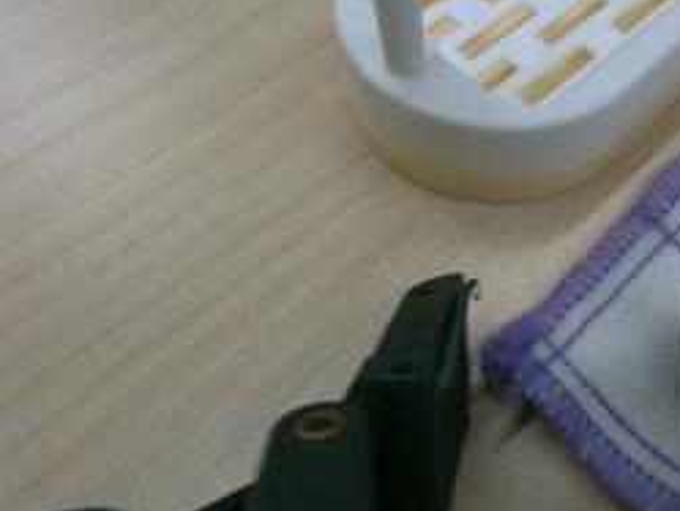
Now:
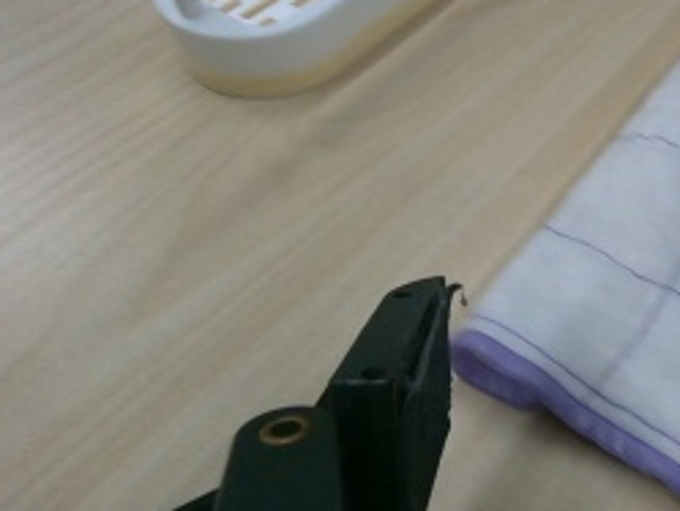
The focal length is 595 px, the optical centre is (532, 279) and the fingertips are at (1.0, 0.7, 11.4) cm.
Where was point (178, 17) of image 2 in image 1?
[383, 72]
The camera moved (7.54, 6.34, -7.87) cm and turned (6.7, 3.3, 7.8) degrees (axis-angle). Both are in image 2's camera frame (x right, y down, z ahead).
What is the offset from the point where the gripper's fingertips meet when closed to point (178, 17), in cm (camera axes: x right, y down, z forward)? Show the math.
Same point in image 1: (383, 72)
Lens distortion: small
With the camera's turn undone = (383, 72) rotated by (-6.7, -3.3, -7.8) degrees = (329, 168)
Disparity in x = 329 − 178 = 151 px
Pixels from centre = 329 − 532 = -203 px
Depth = (focal length × move right − pixels from centre × move ahead) ÷ disparity = (595 × 7.54 − (-203) × (-7.87)) ÷ 151 = (4486.3 − 1597.61) ÷ 151 = 2888.69 ÷ 151 = 19.1 cm
Right of the camera ≈ -11.5 cm
Down from the camera ≈ -8.5 cm
Offset = (right, down, depth) − fingertips = (-11.5, -8.5, 19.1) − (1.0, 0.7, 11.4) = (-12.5, -9.2, 7.7) cm
Would closing now pinch that exact spot? no
